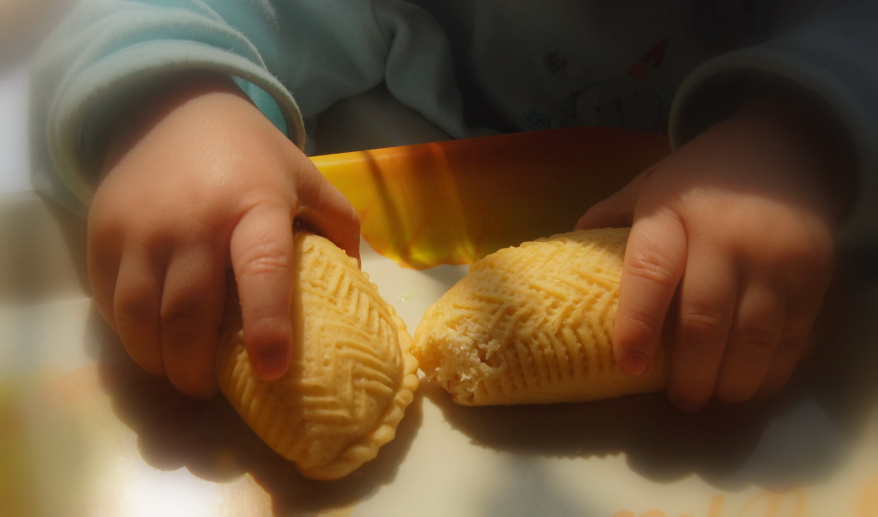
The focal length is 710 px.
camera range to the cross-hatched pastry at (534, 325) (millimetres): 165
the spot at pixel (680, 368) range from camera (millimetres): 166
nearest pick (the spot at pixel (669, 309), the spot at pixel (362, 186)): spot at pixel (669, 309)
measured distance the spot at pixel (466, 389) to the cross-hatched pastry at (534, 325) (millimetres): 23
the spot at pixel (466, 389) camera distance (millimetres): 171
